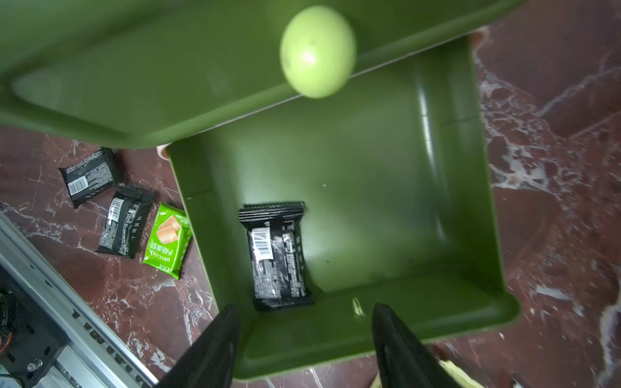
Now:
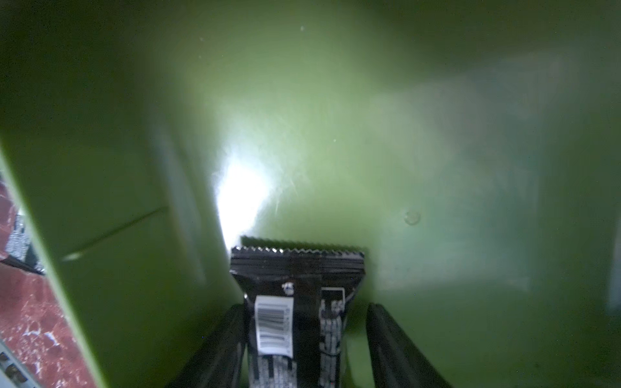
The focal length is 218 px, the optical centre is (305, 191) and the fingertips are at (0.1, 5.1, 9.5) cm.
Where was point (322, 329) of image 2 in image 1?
[284, 239]
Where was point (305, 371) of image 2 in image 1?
[280, 265]
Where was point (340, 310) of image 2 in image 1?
[291, 229]
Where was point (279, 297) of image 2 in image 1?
[262, 227]
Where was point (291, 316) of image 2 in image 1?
[269, 235]
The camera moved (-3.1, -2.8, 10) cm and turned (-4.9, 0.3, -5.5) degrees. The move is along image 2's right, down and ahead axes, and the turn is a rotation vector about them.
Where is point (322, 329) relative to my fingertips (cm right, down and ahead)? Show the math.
Match in image 1: (284, 239)
Lens distortion: small
With the camera's turn undone = (284, 239) rotated by (4.9, -0.3, 5.5) degrees = (280, 218)
Disparity in y = 218 − 329 = -111 px
Pixels from centre = 218 − 191 = 27 px
Depth = (focal length × move down − pixels from centre × move ahead) ÷ disparity = (218 × (-2.8) − 27 × 10) ÷ (-111) = (-610.4 − 270) ÷ (-111) = -880.4 ÷ (-111) = 7.9 cm
Right of the camera ≈ 0.6 cm
Down from the camera ≈ 4.7 cm
From the fingertips = (right, down, depth) − fingertips = (0.6, 4.7, 7.9) − (0.1, 5.1, 9.5) = (0.5, -0.4, -1.6) cm
If I closed now, would that point be between the fingertips? maybe
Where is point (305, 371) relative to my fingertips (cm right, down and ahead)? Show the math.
Match in image 1: (280, 265)
Lens distortion: small
With the camera's turn undone = (280, 265) rotated by (4.9, -0.3, 5.5) degrees = (274, 242)
Disparity in y = 242 − 371 = -129 px
Pixels from centre = 242 − 191 = 51 px
Depth = (focal length × move down − pixels from centre × move ahead) ÷ disparity = (218 × (-2.8) − 51 × 10) ÷ (-129) = (-610.4 − 510) ÷ (-129) = -1120.4 ÷ (-129) = 8.7 cm
Right of the camera ≈ 0.0 cm
Down from the camera ≈ 6.7 cm
From the fingertips = (right, down, depth) − fingertips = (0.0, 6.7, 8.7) − (0.1, 5.1, 9.5) = (-0.1, 1.6, -0.8) cm
If I closed now, would that point be between the fingertips? maybe
